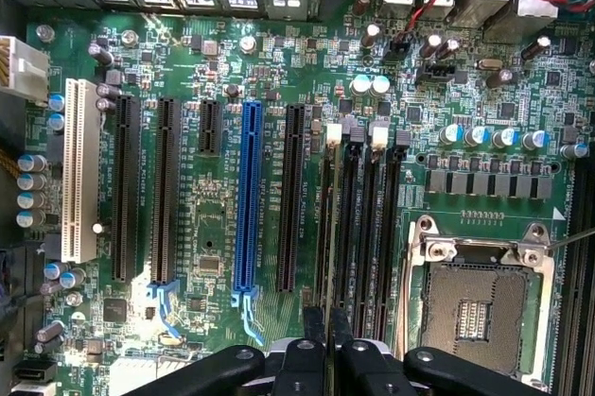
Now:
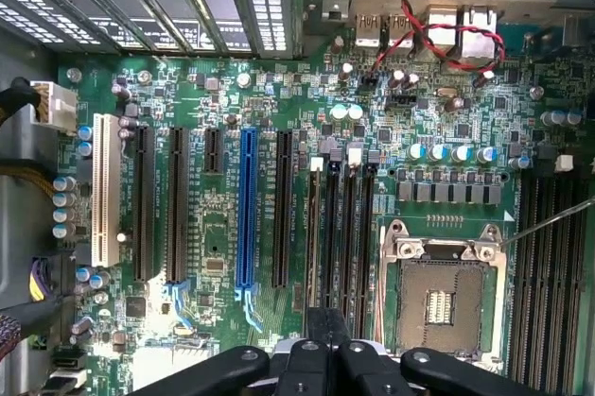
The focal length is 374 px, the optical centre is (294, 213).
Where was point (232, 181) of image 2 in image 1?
[231, 165]
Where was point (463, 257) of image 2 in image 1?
[504, 261]
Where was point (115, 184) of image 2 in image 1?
[92, 165]
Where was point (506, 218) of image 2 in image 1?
[555, 217]
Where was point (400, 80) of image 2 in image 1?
[436, 48]
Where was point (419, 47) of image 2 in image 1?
[460, 8]
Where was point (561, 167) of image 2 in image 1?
out of view
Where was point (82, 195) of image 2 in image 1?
[54, 177]
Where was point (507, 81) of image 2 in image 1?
[563, 52]
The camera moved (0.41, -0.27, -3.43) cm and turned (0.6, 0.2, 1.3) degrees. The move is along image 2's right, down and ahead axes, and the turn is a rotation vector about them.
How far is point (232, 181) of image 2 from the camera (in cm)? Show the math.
Same point in image 1: (231, 165)
Lens distortion: small
Without the rotation = (231, 165) rotated by (-0.6, -0.2, -1.3) degrees = (229, 170)
Disparity in y = 170 - 181 = -11 px
Pixels from centre = 170 - 213 = -43 px
Depth = (focal length * move down - pixels from centre * move ahead) / disparity = (374 * (-0.27) - (-43) * (-3.43)) / (-11) = (-100.98 - 147.49) / (-11) = -248.47 / (-11) = 22.6 cm
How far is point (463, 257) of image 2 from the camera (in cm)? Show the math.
Same point in image 1: (504, 261)
Lens distortion: small
Without the rotation = (504, 261) rotated by (-0.6, -0.2, -1.3) degrees = (504, 260)
Disparity in x = 504 - 463 = 41 px
Pixels from centre = 504 - 294 = 210 px
Depth = (focal length * move right - pixels from centre * move ahead) / disparity = (374 * 0.41 - 210 * (-3.43)) / 41 = (153.34 - (-720.3)) / 41 = 873.64 / 41 = 21.3 cm
